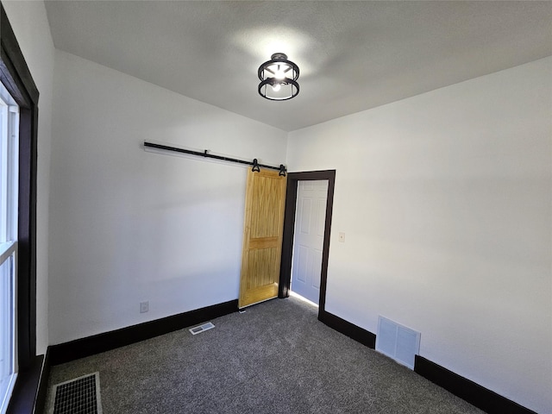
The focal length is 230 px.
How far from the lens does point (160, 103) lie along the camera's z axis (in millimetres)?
2404

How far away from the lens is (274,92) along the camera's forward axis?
244cm

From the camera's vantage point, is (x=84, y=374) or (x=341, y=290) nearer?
(x=84, y=374)

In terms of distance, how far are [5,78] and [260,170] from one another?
2478 millimetres

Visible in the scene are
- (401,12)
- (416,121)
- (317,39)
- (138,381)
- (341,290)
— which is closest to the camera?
(401,12)

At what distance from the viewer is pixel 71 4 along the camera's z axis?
1408 millimetres

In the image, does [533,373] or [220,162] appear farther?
[220,162]

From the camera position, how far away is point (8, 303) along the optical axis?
47.1 inches

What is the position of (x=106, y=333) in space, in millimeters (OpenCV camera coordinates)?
(-1615, 1204, 2188)

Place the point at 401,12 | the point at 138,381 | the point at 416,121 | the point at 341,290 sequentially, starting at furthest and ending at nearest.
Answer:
the point at 341,290, the point at 416,121, the point at 138,381, the point at 401,12

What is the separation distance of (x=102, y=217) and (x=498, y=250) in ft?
11.0

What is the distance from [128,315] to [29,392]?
1.08m

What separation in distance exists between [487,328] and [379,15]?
238cm

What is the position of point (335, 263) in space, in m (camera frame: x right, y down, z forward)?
(0.76, 0.72, 2.91)

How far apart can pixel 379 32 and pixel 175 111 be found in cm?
204

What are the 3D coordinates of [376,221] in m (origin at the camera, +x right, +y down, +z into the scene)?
(1.11, 0.16, 2.54)

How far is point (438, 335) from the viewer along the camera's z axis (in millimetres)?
2068

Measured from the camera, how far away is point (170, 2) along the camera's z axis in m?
1.33

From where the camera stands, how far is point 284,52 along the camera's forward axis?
1708 millimetres

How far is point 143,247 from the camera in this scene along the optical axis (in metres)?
2.36

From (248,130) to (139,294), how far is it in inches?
92.6

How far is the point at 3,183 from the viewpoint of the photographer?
45.8 inches

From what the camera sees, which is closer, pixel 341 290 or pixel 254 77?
pixel 254 77
